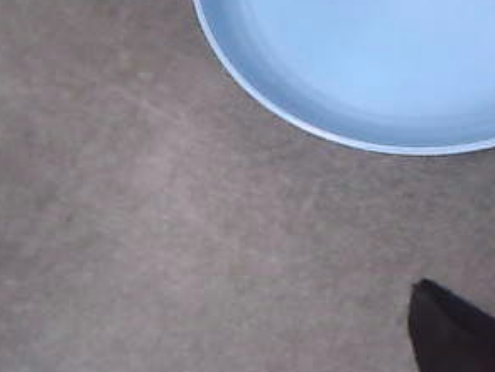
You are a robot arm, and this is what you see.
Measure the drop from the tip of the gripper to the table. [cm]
20.0 cm
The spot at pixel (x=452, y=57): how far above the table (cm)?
0.0 cm
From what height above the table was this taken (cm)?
32.0 cm
